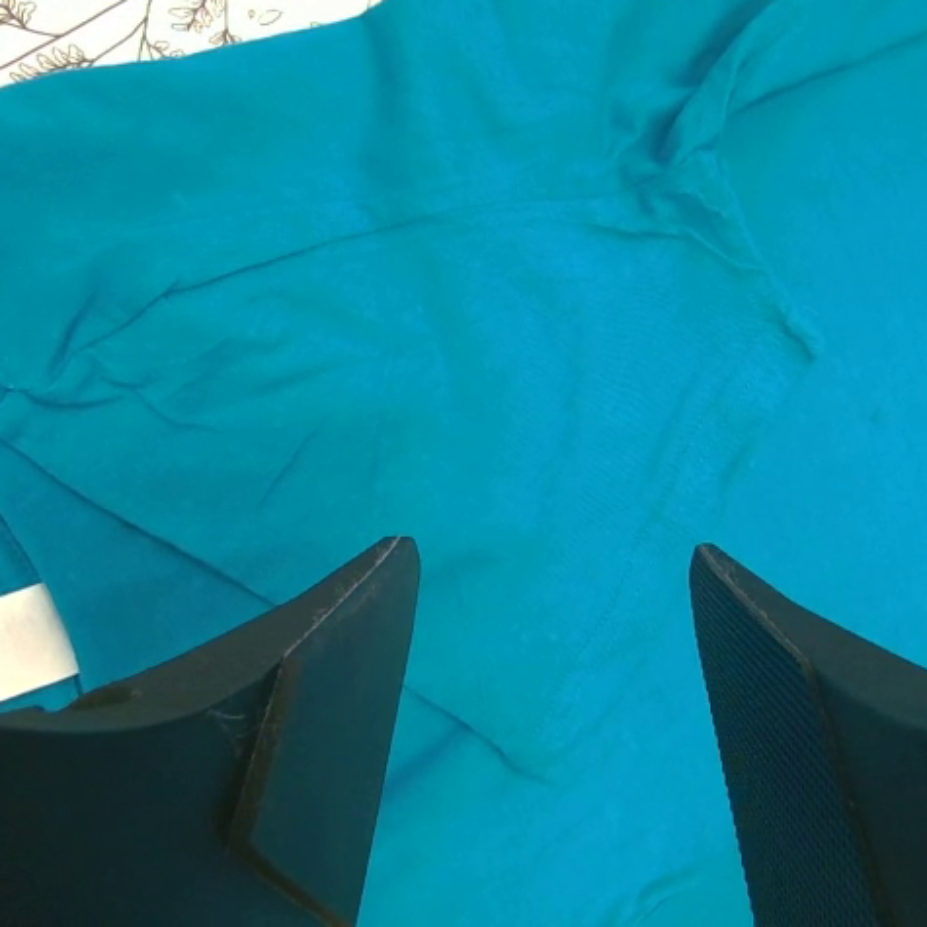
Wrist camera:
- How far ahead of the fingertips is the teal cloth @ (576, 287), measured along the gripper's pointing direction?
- 10.7 cm
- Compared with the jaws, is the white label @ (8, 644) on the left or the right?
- left
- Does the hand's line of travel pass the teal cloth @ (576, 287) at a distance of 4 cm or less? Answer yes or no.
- yes
